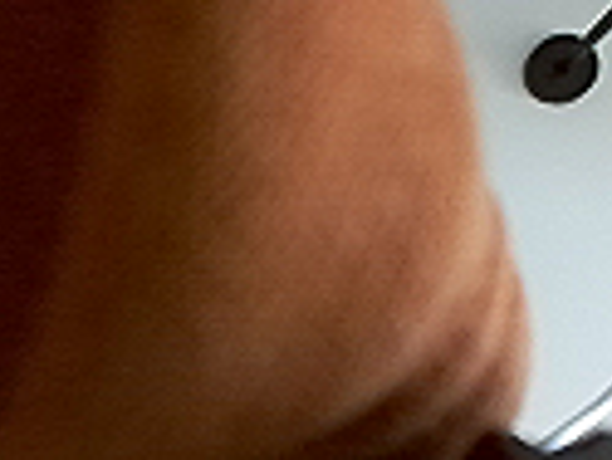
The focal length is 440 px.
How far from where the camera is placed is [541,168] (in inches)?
11.72

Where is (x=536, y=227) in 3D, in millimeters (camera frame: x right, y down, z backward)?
(165, -2, -302)

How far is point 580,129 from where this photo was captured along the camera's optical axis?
0.29m

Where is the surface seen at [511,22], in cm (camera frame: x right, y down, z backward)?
(14.1, -14.3, -29.4)

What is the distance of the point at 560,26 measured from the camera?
28.9 cm

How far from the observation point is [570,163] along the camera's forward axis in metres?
0.29

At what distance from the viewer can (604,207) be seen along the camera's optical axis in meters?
0.29

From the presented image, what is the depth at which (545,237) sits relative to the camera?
11.90 inches

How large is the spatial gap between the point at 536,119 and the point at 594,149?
0.05 m

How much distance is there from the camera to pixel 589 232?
0.30 meters

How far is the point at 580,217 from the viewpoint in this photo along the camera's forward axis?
0.978ft

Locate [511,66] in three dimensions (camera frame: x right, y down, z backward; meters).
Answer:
(0.143, -0.114, -0.296)

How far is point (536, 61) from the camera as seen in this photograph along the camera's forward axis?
29.3cm
